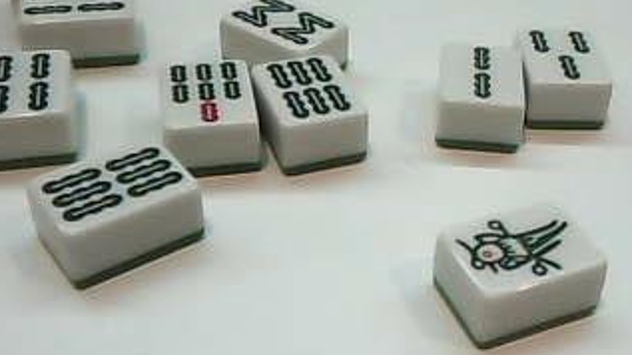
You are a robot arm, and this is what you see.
How wide does the white mahjong tile @ <517, 272> measure? (in cm)
4.8
